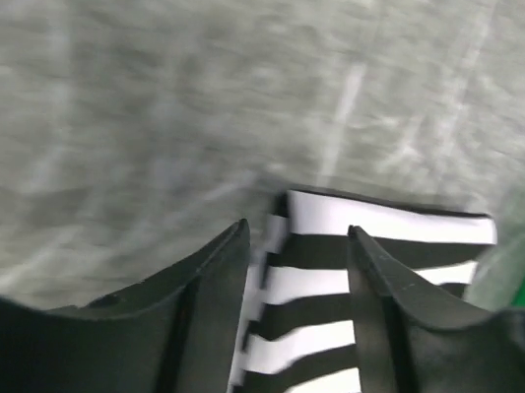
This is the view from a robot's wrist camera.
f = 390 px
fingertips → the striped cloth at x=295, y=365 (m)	0.099
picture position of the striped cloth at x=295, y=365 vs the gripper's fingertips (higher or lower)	lower
